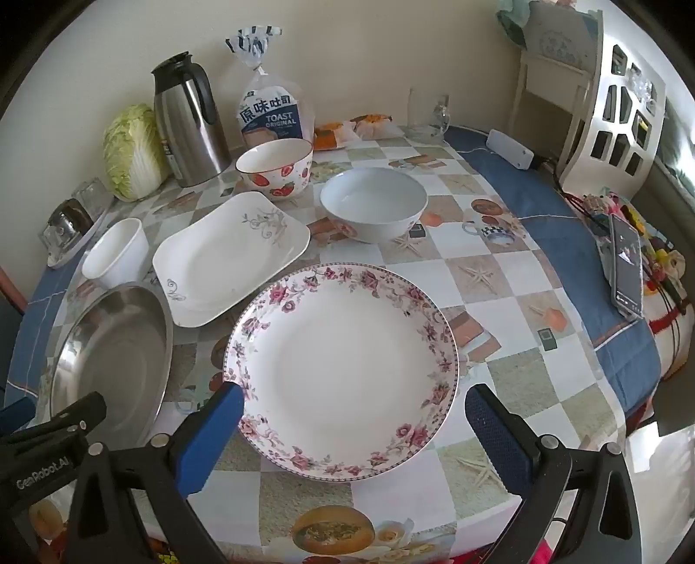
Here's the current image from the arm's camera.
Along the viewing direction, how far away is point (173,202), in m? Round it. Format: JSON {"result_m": 0.39}
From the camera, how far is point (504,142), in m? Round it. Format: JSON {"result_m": 0.43}
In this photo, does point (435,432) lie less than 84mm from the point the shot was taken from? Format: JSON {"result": false}
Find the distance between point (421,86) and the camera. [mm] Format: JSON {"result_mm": 453}
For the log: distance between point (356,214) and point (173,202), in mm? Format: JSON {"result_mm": 367}
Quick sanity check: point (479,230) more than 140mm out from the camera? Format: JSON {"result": true}
